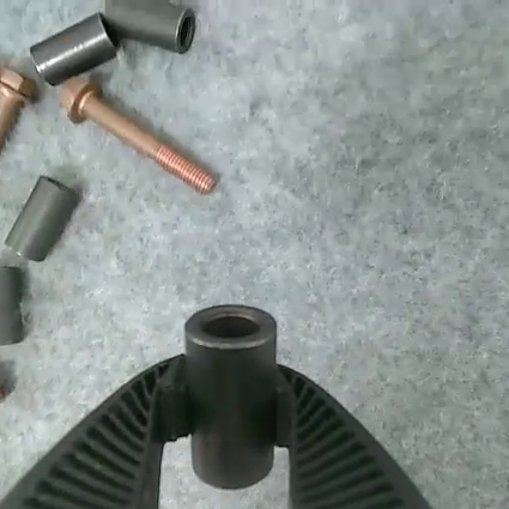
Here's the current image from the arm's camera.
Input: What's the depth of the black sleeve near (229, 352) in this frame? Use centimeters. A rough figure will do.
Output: Around 11cm.
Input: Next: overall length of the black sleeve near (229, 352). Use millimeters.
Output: Around 43mm.
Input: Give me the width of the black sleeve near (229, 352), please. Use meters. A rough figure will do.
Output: Around 0.02m.
